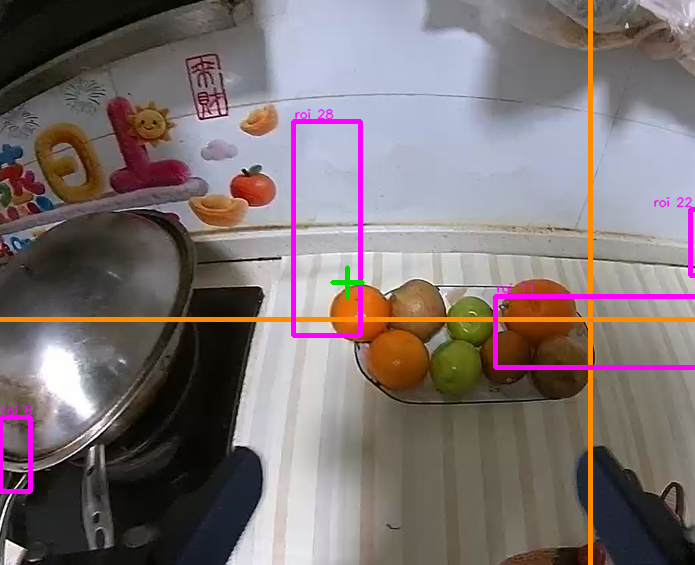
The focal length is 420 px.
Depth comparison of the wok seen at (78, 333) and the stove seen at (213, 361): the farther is the stove.
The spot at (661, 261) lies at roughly fifty-two centimetres from the camera.
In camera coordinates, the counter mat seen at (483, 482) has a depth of thirty-five centimetres.
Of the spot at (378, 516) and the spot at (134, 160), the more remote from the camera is the spot at (134, 160).
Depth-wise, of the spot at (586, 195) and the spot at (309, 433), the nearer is the spot at (309, 433).
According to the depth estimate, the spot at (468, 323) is forty-one centimetres from the camera.
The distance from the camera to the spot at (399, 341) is forty centimetres.
